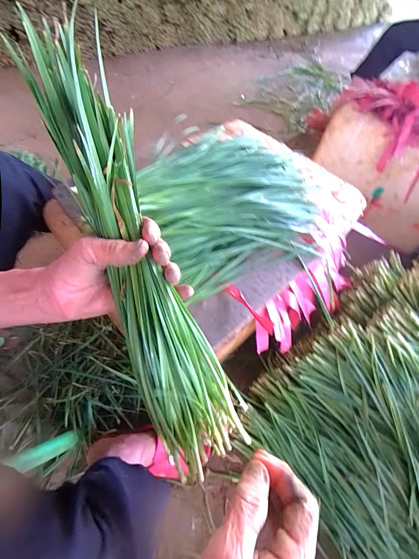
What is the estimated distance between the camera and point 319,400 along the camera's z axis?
1.581ft

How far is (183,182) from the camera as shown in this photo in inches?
15.85

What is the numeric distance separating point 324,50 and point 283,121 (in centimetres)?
86.1

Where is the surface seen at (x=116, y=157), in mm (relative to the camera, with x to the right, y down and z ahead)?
(-84, -111, 234)

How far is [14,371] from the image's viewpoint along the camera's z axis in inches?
24.14

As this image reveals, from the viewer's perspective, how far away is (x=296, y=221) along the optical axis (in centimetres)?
47.7

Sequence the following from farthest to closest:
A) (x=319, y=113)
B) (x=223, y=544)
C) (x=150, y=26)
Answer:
(x=150, y=26), (x=319, y=113), (x=223, y=544)

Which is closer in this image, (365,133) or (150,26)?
(365,133)

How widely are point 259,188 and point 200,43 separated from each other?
1.790m

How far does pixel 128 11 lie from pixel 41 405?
6.454 feet

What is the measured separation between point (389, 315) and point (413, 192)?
500 millimetres

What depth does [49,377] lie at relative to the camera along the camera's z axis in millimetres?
609

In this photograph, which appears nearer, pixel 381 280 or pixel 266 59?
pixel 381 280

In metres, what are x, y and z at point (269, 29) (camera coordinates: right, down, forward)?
(0.409, -1.709, 1.793)

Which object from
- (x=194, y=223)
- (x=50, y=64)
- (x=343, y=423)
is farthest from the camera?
(x=343, y=423)

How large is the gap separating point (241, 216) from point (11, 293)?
1.029ft

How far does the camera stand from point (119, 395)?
22.95 inches

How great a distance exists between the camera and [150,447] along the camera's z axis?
49.3cm

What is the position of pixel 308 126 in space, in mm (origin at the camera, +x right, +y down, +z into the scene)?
(453, -702, 1201)

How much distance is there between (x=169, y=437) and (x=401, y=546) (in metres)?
0.536

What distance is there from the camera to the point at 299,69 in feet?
5.199

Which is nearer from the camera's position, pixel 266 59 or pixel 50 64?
pixel 50 64

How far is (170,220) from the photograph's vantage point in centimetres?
37.5
